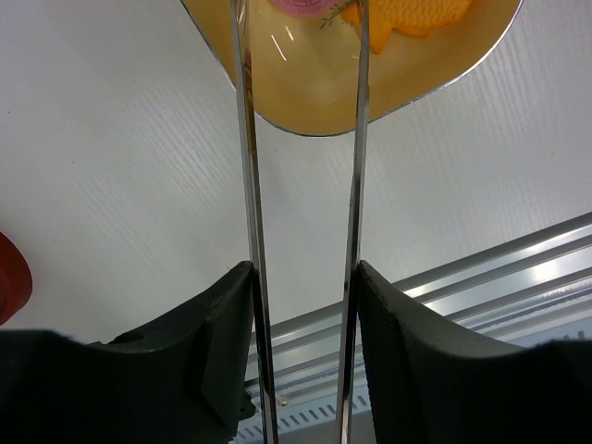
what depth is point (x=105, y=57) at 8.1 inches
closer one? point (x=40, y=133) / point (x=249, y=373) Point (x=40, y=133)
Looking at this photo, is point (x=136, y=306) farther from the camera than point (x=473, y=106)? Yes
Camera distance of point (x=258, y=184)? 9.6 inches
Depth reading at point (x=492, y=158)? 9.0 inches
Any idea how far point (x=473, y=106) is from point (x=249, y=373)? 11.3 inches
